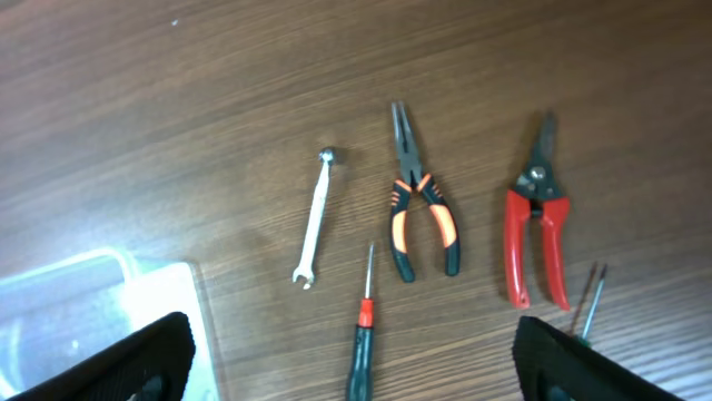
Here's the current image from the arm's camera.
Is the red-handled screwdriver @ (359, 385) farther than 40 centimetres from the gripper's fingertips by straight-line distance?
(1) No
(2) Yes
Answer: 1
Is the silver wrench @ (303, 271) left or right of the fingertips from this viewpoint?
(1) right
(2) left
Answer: 2
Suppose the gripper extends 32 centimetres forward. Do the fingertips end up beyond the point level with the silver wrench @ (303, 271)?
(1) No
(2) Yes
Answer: 2
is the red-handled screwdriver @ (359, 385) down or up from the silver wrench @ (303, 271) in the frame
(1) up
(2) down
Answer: 2
